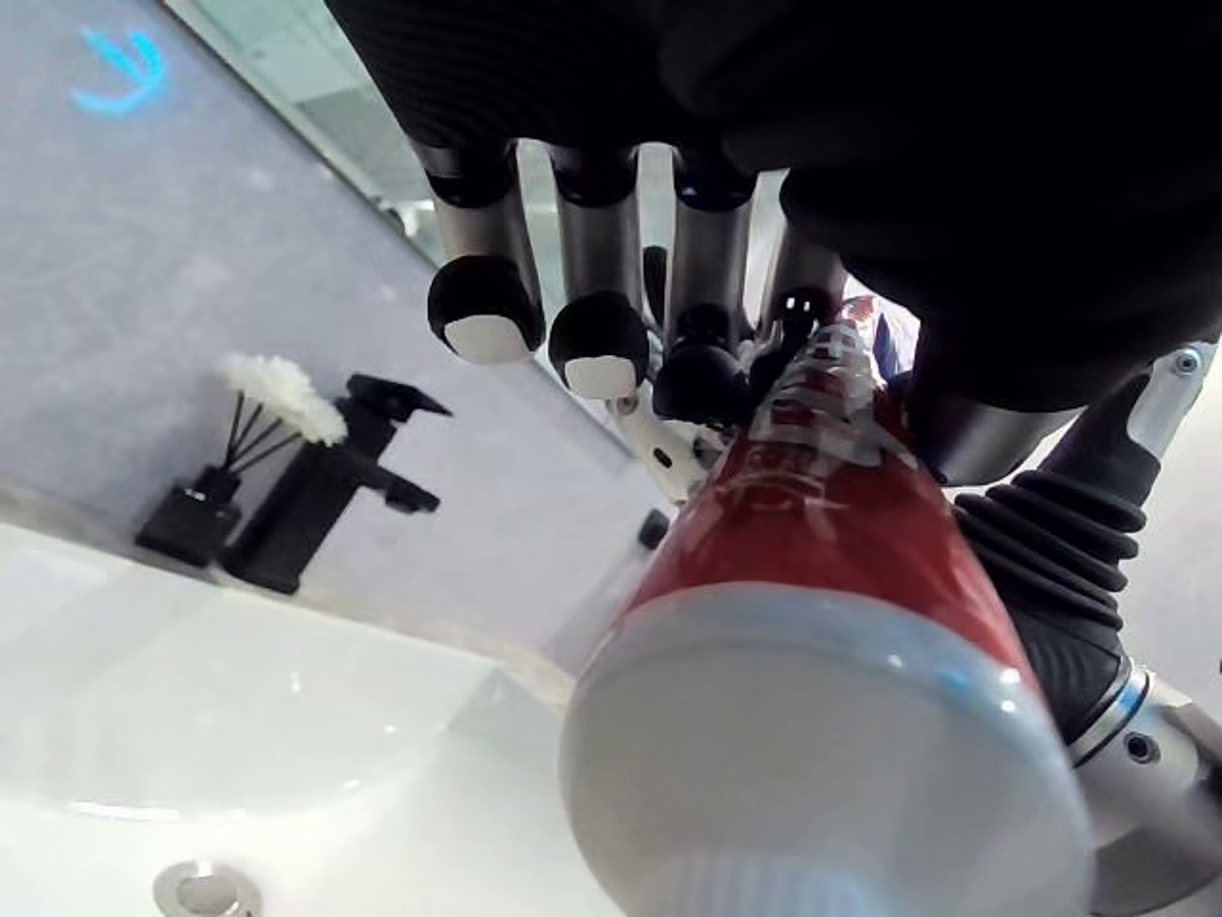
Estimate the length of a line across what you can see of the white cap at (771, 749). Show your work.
Real size: about 4.2 cm
Edge pixels: (564, 749), (1062, 749)
Size in the image = 1062 - 564 = 498 px
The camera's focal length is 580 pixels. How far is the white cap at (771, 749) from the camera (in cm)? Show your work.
Depth = focal length * real size / size in the image = 580 * 4.2 / 498 = 4.9 cm
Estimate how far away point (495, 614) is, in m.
0.780
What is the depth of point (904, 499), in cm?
6.5
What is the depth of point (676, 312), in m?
0.161
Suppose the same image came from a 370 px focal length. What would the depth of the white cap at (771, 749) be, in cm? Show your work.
Depth = focal length * real size / size in the image = 370 * 4.2 / 498 = 3.1 cm
